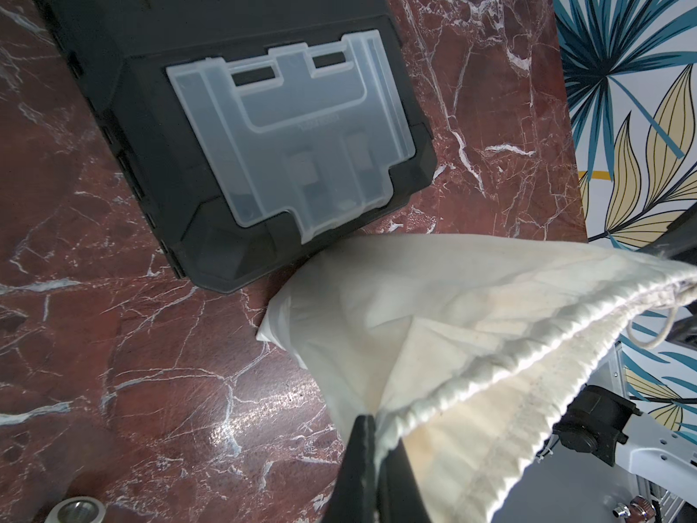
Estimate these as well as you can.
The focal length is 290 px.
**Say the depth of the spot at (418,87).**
About 42.5 cm from the camera.

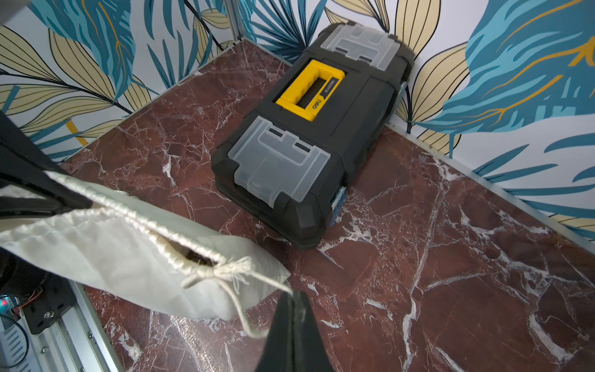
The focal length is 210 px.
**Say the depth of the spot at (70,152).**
About 60.4 cm from the camera.

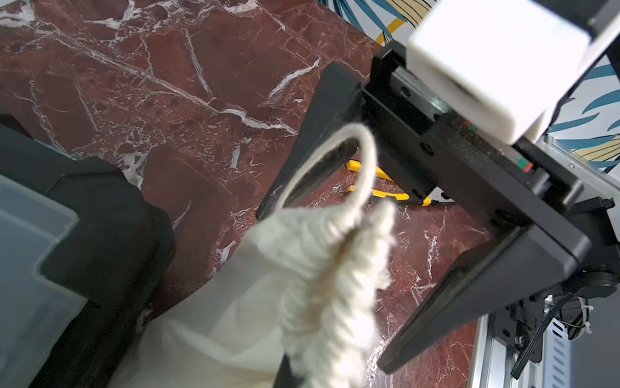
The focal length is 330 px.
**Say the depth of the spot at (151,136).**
About 39.3 cm from the camera.

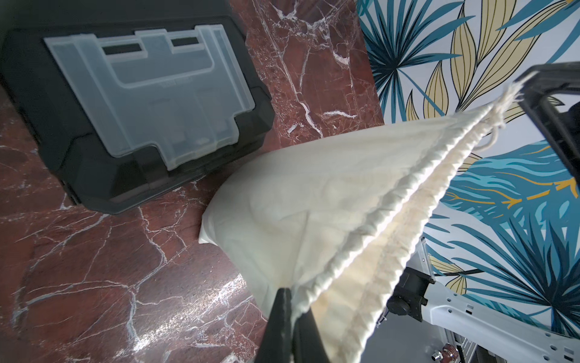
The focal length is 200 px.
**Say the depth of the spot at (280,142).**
About 44.2 cm from the camera.

